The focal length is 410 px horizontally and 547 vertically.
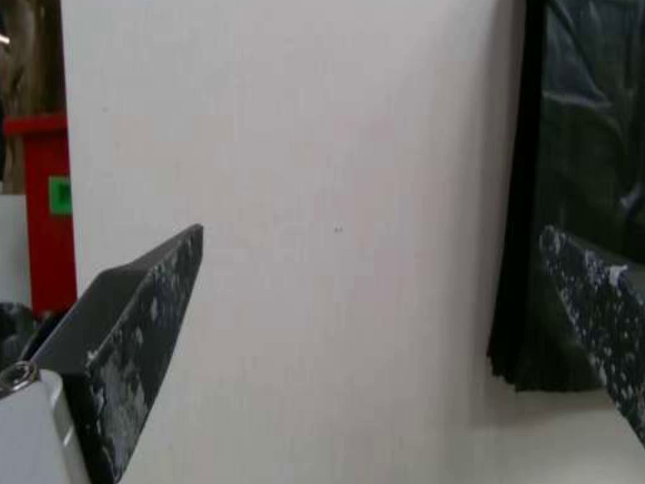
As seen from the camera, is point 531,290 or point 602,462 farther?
point 602,462

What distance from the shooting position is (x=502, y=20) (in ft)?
1.214

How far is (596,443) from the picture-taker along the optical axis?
1.345 feet

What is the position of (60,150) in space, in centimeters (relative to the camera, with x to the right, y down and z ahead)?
(-35.6, -9.4, 56.2)

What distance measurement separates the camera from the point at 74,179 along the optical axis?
0.429m

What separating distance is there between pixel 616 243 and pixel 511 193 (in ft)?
0.299

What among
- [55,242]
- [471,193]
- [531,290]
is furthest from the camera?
[55,242]

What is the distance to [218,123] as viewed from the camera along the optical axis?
1.335ft

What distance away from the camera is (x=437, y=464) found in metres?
0.423

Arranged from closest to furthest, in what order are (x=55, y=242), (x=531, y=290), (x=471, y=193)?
(x=531, y=290), (x=471, y=193), (x=55, y=242)

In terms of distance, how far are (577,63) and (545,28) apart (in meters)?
0.034

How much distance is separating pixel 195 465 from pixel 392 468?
8.24 inches

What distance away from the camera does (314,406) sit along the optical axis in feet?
1.398

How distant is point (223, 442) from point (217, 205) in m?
0.188

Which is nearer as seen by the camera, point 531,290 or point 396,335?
point 531,290

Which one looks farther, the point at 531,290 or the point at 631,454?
the point at 631,454

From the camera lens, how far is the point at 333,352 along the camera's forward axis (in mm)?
418

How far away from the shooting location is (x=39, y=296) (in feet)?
1.918

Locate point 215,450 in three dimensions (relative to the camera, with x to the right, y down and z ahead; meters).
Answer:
(-0.113, 0.166, 0.440)

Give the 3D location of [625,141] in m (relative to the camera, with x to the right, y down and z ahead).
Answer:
(0.248, -0.062, 0.324)

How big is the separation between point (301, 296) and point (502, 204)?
0.207 metres

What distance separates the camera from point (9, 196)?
672 millimetres

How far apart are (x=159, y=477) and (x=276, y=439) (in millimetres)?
133
